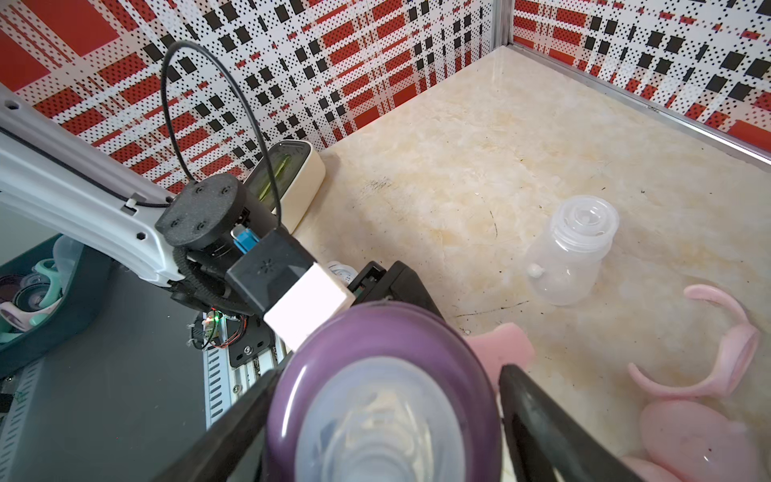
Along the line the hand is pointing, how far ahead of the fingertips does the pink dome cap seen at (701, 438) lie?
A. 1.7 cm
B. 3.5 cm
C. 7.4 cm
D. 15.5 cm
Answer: C
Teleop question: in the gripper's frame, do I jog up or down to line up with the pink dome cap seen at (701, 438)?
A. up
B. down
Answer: B
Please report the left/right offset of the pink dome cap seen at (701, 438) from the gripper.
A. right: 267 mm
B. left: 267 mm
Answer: A
